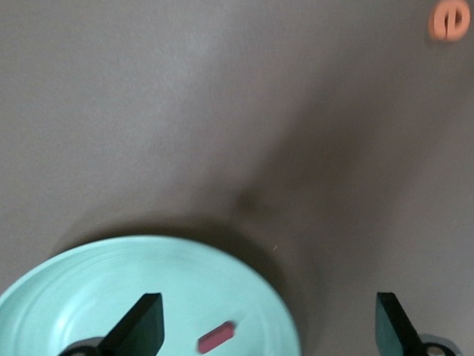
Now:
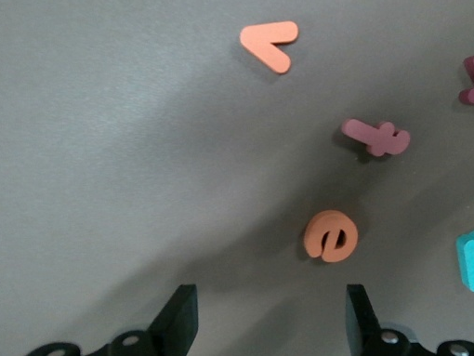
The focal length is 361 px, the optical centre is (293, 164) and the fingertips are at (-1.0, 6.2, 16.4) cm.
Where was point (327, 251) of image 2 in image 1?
[450, 32]
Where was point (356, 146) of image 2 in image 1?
out of view
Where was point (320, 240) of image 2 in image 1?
[443, 23]
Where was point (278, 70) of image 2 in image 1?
out of view
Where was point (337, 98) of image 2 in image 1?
out of view
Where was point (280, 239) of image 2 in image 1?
[412, 31]
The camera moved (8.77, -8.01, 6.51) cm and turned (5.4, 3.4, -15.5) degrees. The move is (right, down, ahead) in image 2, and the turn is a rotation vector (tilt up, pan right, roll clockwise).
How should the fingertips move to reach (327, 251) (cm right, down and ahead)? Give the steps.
In image 1: (450, 32)
Lens distortion: small
With the camera's turn undone = (450, 32) rotated by (-5.4, -3.4, 15.5) degrees = (445, 113)
Shift in y = 113 - 251 = -138 px
Pixels from centre = 113 - 164 = -51 px
Depth = (focal length · move down - pixels from centre · move ahead) / shift = (361 · (-8.01) - (-51) · 6.51) / (-138) = (-2891.61 - (-332.01)) / (-138) = -2559.6 / (-138) = 18.5 cm
Right of the camera = (x - centre x) · depth / focal length = (327 - 293) · 18.5 / 361 = 1.7 cm
Down from the camera = (y - centre y) · depth / focal length = (251 - 164) · 18.5 / 361 = 4.5 cm
Offset = (right, down, depth) - fingertips = (1.7, 4.5, 18.5) - (-1.0, 6.2, 16.4) = (2.7, -1.7, 2.1) cm
Is that point where the fingertips would close? no
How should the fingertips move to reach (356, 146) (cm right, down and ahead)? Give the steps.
In image 1: out of view, so can't triangulate
Estimated depth ≈ 18.0 cm
Right of the camera = (x - centre x) · depth / focal length = (356 - 293) · 18.0 / 361 = 3.1 cm
Down from the camera = (y - centre y) · depth / focal length = (146 - 164) · 18.0 / 361 = -0.9 cm
Offset = (right, down, depth) - fingertips = (3.1, -0.9, 18.0) - (-1.0, 6.2, 16.4) = (4.1, -7.1, 1.6) cm
Is that point where the fingertips would close? no
